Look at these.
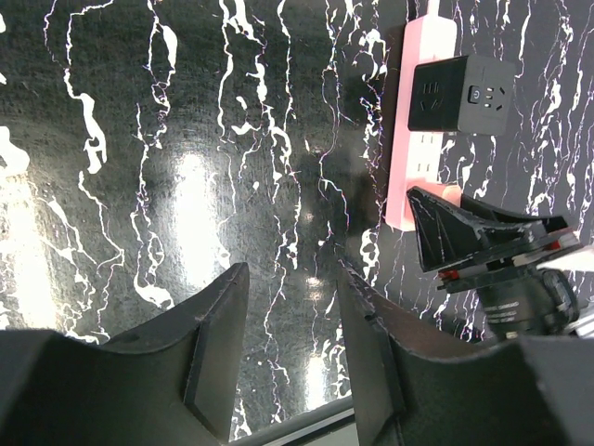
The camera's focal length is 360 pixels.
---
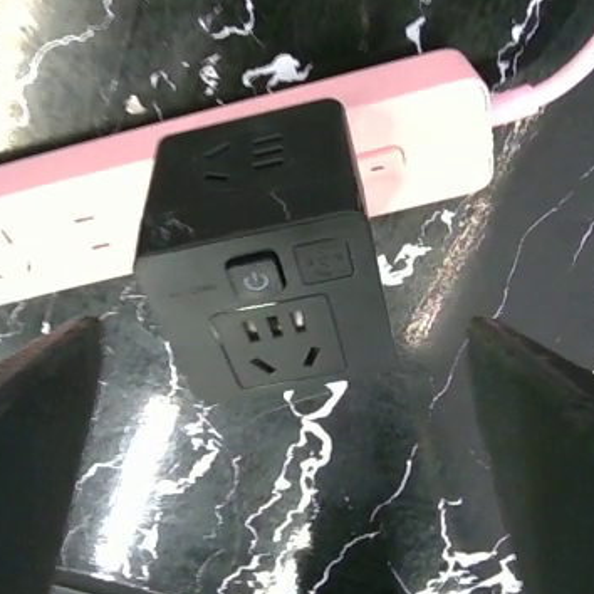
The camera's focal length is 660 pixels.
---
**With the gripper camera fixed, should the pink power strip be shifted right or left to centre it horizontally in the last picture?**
Right.

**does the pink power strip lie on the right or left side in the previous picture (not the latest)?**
Right.

